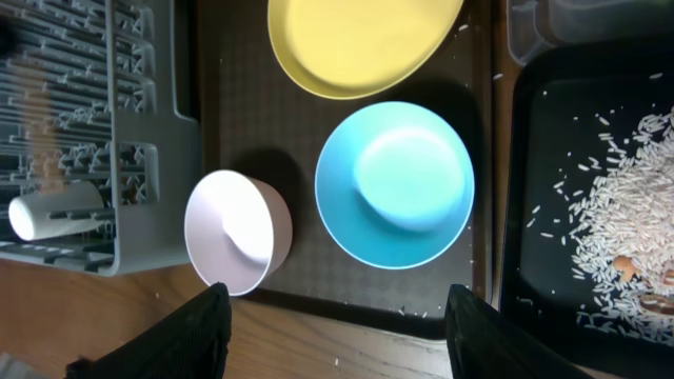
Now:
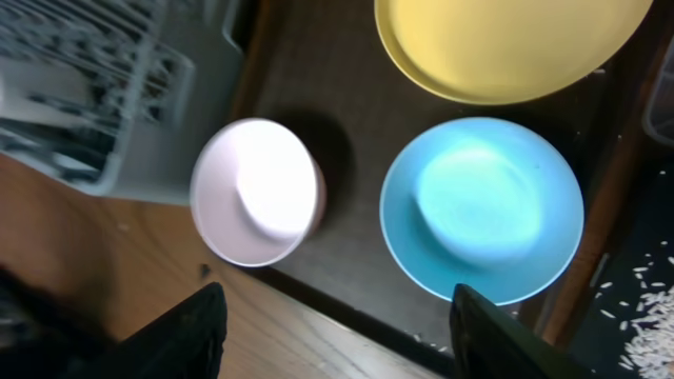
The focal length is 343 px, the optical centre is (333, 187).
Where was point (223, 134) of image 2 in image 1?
[193, 192]
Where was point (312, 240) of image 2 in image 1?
[293, 255]
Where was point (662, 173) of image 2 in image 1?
[545, 93]
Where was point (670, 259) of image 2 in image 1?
[580, 166]
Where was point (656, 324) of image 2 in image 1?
[590, 229]
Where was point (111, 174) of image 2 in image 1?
[117, 254]
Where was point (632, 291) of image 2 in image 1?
[559, 207]
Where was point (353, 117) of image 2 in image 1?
[291, 141]
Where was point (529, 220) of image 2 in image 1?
[452, 176]
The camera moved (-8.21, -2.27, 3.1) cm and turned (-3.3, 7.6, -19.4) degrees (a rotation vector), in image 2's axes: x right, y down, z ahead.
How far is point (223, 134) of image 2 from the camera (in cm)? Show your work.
In image 1: (193, 192)
Lens distortion: small
Corrected for the turn = (193, 192) rotated by (3.3, -7.6, 19.4) degrees = (147, 114)
Shift in x = 147 - 223 = -76 px
Pixels from centre = 147 - 333 = -186 px
Depth = (focal length * move right - pixels from centre * move ahead) / shift = (343 * (-8.21) - (-186) * 3.1) / (-76) = (-2816.03 - (-576.6)) / (-76) = -2239.43 / (-76) = 29.5 cm
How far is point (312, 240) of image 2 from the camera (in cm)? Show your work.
In image 1: (293, 255)
Lens distortion: small
Corrected for the turn = (293, 255) rotated by (3.3, -7.6, 19.4) degrees = (230, 212)
Shift in x = 230 - 312 = -82 px
Pixels from centre = 230 - 333 = -103 px
Depth = (focal length * move right - pixels from centre * move ahead) / shift = (343 * (-8.21) - (-103) * 3.1) / (-82) = (-2816.03 - (-319.3)) / (-82) = -2496.73 / (-82) = 30.4 cm
